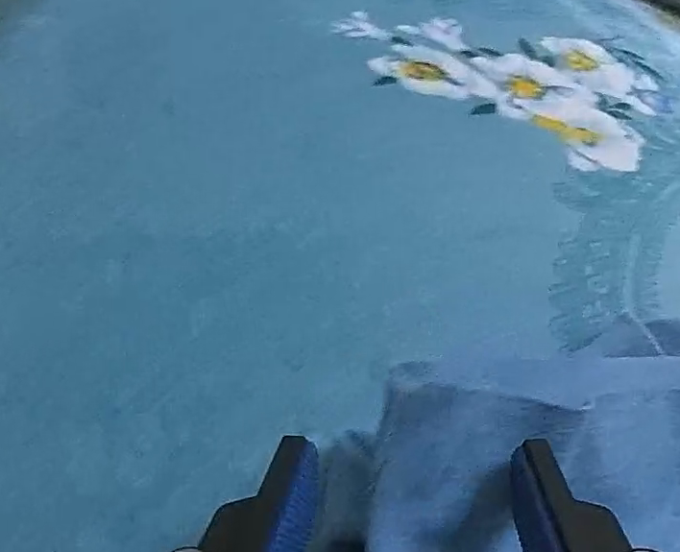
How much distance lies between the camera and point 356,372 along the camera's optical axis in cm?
18.8

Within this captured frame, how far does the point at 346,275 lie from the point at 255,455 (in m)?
0.075

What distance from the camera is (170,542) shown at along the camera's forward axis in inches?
5.60

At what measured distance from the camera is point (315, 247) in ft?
0.706

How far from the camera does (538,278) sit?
233 millimetres

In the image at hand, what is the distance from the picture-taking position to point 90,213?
0.199m

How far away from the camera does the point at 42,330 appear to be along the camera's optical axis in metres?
0.169

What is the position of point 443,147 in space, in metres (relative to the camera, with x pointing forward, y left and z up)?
(0.270, -0.048, 0.061)

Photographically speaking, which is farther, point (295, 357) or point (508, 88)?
point (508, 88)

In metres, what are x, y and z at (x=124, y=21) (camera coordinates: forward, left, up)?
(0.271, 0.114, 0.131)

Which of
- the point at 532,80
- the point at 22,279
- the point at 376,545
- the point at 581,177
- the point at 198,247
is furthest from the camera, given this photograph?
the point at 532,80

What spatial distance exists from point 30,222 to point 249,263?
83 mm

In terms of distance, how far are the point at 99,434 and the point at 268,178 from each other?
11.9 centimetres

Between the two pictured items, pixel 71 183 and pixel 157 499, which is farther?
pixel 71 183

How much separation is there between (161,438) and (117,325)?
0.040 m

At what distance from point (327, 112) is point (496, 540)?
0.201 metres

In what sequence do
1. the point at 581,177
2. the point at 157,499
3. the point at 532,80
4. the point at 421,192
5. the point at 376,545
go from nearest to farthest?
the point at 376,545
the point at 157,499
the point at 421,192
the point at 581,177
the point at 532,80

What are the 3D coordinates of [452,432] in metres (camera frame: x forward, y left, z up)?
(0.128, -0.025, -0.036)

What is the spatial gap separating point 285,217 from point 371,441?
0.090 m

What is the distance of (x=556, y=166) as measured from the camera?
284 millimetres

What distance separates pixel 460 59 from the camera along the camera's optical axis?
324 millimetres

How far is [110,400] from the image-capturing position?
0.162 metres

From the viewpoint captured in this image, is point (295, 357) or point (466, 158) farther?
point (466, 158)
